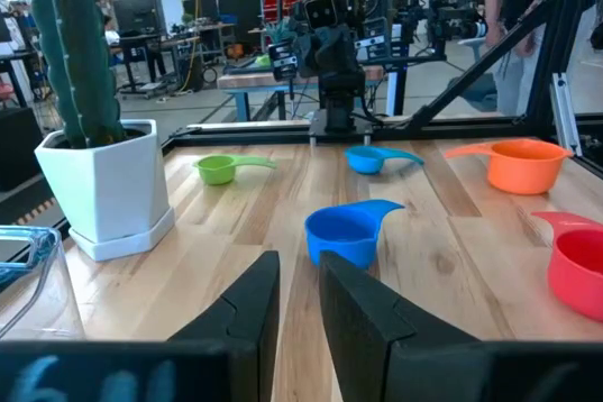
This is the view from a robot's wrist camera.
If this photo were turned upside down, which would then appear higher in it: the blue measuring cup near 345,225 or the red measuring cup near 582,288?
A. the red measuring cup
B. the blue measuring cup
A
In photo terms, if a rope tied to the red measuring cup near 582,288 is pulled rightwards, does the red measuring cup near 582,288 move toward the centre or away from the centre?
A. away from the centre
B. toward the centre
A
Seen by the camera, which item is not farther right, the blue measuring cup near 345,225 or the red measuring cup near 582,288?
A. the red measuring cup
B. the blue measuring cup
B
